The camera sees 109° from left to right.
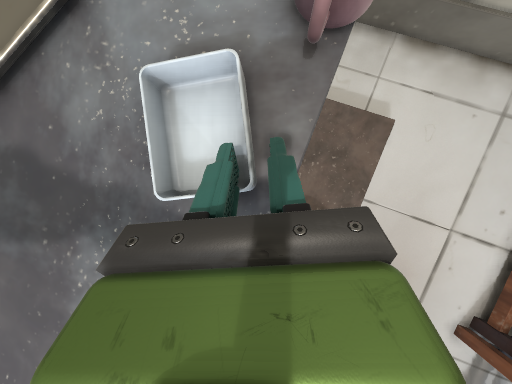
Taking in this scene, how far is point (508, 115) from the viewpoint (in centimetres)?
58.3

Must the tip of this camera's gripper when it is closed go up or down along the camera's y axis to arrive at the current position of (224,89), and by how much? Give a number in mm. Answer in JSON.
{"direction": "up", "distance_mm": 74}

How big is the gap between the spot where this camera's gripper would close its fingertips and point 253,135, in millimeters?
46

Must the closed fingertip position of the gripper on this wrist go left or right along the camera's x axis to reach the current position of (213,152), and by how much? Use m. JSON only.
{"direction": "left", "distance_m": 0.042}

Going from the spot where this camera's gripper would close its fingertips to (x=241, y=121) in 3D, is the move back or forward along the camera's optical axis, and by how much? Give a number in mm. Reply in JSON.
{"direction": "forward", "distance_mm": 34}

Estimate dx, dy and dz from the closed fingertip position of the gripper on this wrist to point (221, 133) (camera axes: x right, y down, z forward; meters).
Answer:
(-0.033, -0.030, 0.037)

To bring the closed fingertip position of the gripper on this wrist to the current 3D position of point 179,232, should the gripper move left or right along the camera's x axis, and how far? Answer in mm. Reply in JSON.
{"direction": "left", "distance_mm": 26}

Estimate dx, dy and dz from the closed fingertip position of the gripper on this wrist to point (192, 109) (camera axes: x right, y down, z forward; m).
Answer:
(-0.063, -0.055, 0.039)

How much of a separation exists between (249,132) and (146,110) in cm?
9.2

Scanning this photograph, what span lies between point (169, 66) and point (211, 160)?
0.088 meters

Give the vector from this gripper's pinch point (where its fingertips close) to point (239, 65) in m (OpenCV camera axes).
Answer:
(-0.012, -0.075, 0.001)

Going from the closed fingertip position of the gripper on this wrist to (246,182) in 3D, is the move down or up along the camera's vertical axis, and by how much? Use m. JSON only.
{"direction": "down", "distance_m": 0.020}

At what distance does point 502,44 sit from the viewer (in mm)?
533

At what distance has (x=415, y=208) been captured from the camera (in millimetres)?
619

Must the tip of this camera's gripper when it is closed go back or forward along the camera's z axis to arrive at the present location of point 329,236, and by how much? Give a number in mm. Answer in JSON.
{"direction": "back", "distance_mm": 92}

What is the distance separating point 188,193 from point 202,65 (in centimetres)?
12.0

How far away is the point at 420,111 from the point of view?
60.8cm

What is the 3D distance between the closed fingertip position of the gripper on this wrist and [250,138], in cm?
2.6

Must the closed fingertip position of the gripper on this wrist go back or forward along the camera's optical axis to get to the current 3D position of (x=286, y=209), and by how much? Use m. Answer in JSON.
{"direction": "back", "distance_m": 0.070}

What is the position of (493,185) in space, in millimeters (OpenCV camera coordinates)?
(766, -21, 594)
